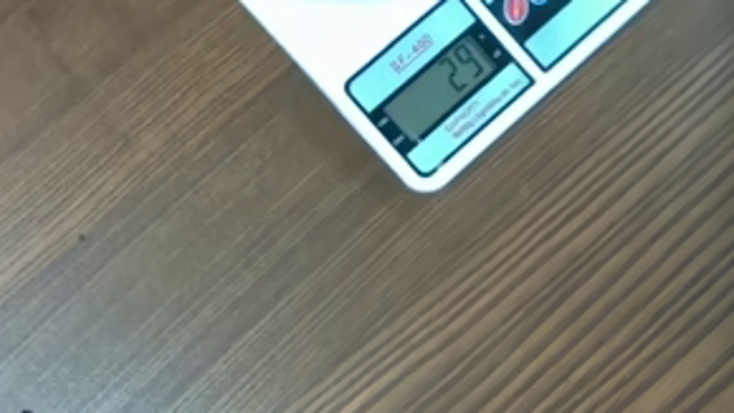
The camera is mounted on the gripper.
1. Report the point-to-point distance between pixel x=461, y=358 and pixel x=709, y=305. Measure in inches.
4.6 inches
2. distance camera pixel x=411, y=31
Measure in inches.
It's about 14.2 inches away.
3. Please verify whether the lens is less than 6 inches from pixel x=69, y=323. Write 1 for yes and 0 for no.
0
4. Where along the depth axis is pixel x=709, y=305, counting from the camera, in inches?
It's 14.3 inches away.
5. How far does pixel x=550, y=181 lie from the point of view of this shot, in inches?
About 14.7 inches.
